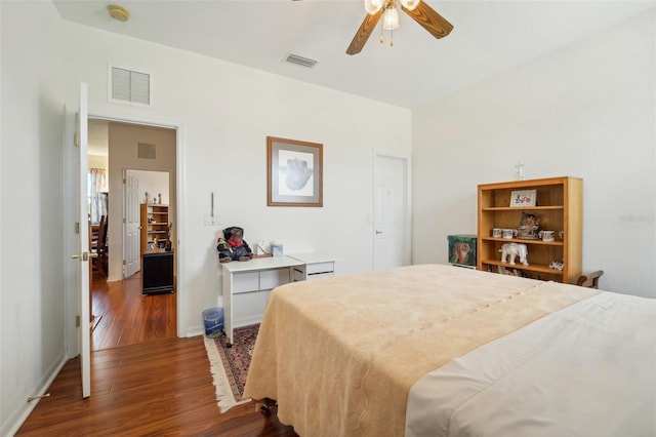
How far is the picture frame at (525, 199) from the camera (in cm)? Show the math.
Opposite edges: (510, 198), (536, 197)
Physical size ≈ 26.5 cm
Size in the image = √((536 - 510)² + (198 - 197)²) = 26 px
Focal length ≈ 280 px
Distance from the camera = focal length · physical size / size in the image = 280 · 26.5 / 26 = 285.4 cm
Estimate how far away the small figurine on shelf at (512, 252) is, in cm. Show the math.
Opposite edges: (499, 251), (527, 251)
Physical size ≈ 28.9 cm
Size in the image = 527 - 499 = 28 px
Distance from the camera = focal length · physical size / size in the image = 280 · 28.9 / 28 = 289.0 cm
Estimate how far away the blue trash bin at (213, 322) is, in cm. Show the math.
Opposite edges: (213, 307), (213, 337)
Physical size ≈ 29.2 cm
Size in the image = 337 - 307 = 30 px
Distance from the camera = focal length · physical size / size in the image = 280 · 29.2 / 30 = 272.5 cm
